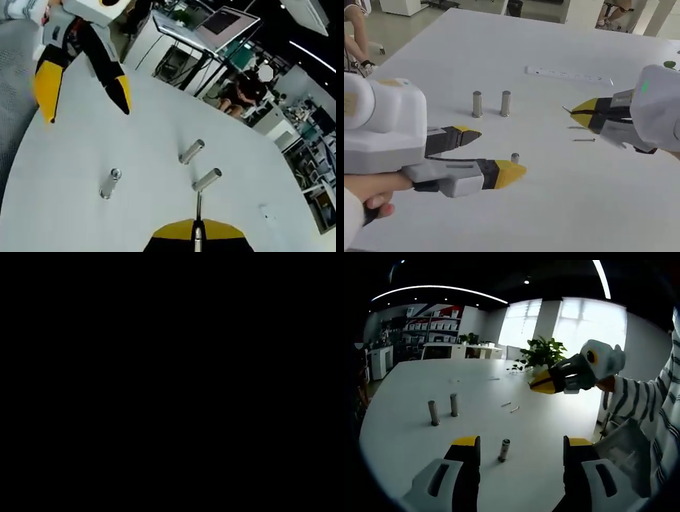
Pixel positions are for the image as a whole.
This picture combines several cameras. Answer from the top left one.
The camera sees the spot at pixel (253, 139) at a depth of 75 centimetres.
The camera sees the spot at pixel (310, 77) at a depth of 421 centimetres.
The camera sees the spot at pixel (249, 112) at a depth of 220 centimetres.
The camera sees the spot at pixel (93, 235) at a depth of 17 centimetres.
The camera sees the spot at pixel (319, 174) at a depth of 317 centimetres.
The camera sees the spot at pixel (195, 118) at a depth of 54 centimetres.
